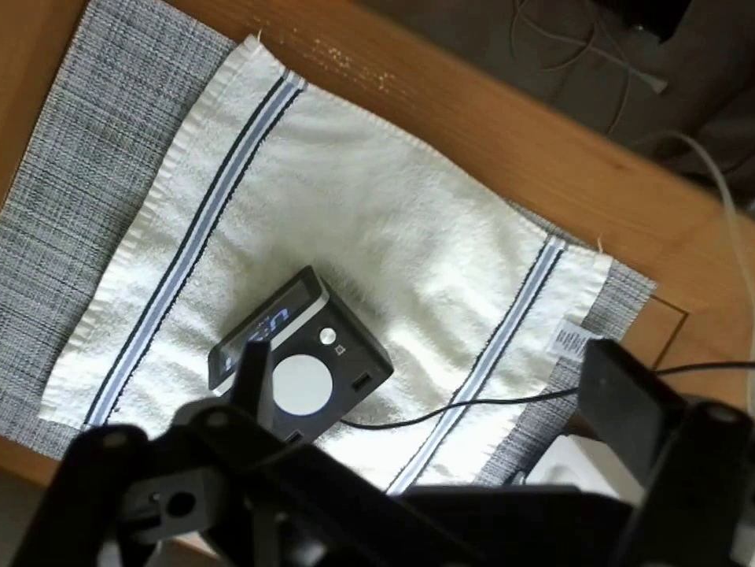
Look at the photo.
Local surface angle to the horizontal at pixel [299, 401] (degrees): 3
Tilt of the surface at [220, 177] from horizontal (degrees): 5
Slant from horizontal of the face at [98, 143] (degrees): 2
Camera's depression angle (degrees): 78
